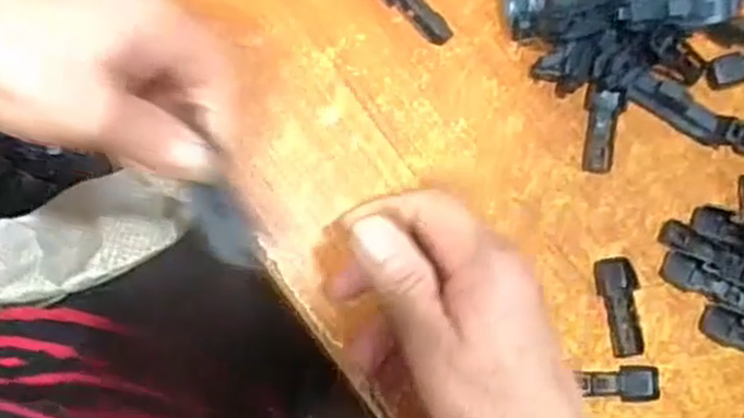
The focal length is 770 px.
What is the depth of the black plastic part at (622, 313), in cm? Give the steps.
Endpoints: (609, 258), (634, 356)
Physical size ≈ 5.2 cm
Size in the image = √((634 − 609)² + (356 − 258)²) = 101 px
Distance from the camera = focal length × physical size ÷ size in the image = 770 × 5.2 ÷ 101 = 39.6 cm
